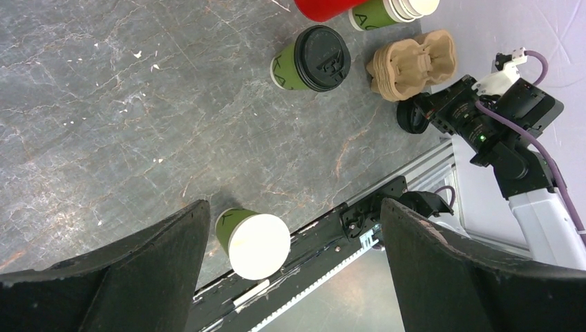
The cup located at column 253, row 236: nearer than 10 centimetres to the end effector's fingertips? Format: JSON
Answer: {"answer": false}
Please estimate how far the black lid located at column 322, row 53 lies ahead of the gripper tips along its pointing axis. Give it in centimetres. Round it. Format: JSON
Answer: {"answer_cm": 30}
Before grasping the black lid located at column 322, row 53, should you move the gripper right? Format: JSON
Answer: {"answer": true}
